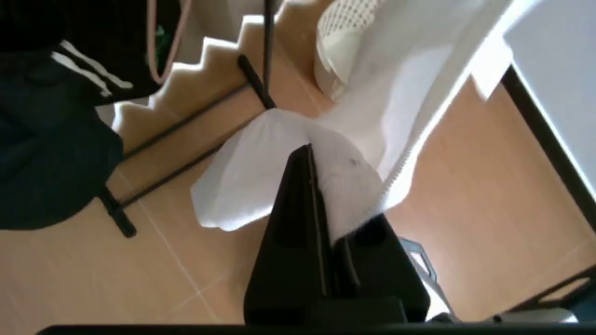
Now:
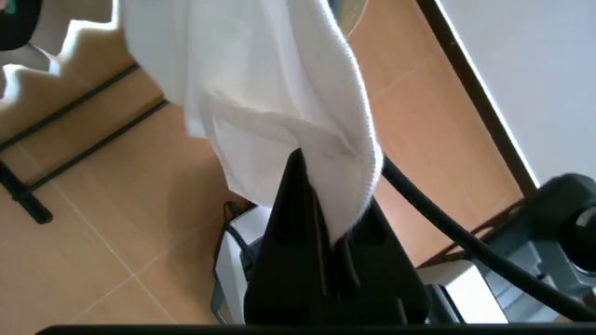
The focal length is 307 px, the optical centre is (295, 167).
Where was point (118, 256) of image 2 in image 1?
[187, 273]
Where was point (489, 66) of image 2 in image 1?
[558, 108]
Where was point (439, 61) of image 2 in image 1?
[502, 102]
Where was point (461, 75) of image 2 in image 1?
[526, 116]
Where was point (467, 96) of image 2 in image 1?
[533, 136]
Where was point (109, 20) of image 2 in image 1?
[198, 62]
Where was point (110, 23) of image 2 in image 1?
[198, 65]
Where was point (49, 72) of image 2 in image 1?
[148, 106]
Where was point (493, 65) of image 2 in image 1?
[563, 107]
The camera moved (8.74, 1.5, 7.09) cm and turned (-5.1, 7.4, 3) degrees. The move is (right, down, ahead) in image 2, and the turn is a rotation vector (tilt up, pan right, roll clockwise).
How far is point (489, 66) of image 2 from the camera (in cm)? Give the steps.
Same point in image 1: (558, 108)
Lens distortion: small
With the camera's turn undone = (558, 108) rotated by (5.1, -7.4, -3) degrees = (497, 74)
Disparity in x = 497 - 489 = 8 px, too small to triangulate
Depth by eye ≈ 131.6 cm
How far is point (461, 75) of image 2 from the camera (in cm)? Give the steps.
Same point in image 1: (526, 116)
Lens distortion: small
With the camera's turn undone = (526, 116) rotated by (5.1, -7.4, -3) degrees = (469, 82)
Disparity in x = 469 - 461 = 8 px, too small to triangulate
Depth by eye ≈ 144.3 cm
